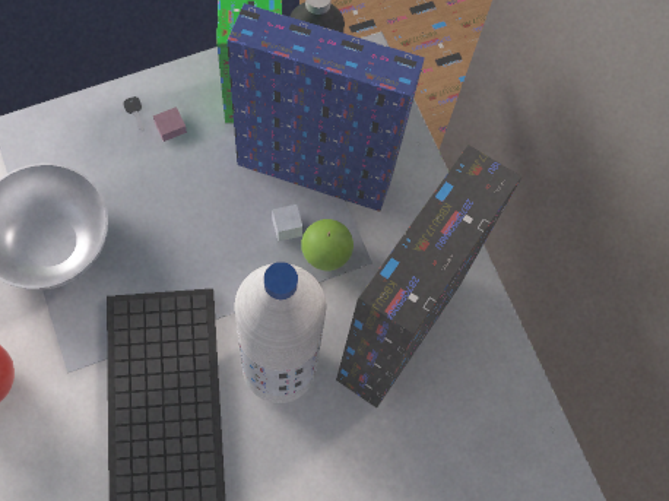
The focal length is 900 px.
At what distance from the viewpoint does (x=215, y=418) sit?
103.3 centimetres

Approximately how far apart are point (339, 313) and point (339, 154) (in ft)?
0.64

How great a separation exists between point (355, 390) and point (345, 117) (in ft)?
1.04

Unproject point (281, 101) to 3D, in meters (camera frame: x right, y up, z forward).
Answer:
(-0.059, 0.163, 0.989)

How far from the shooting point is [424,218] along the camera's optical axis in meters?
0.83

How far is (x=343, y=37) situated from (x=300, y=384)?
1.241 feet

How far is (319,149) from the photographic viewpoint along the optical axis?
3.480ft

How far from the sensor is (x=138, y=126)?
1.18m

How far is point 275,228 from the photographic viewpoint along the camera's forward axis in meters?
1.13

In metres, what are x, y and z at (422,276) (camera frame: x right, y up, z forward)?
(0.078, -0.023, 0.806)

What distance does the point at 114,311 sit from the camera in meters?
1.07

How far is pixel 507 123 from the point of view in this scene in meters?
1.41

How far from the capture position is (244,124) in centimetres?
106.4

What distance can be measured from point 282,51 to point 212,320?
34.2 cm

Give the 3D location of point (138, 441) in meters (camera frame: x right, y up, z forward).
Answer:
(-0.224, -0.219, 1.018)

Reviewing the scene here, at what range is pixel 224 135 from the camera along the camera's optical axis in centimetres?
118.6
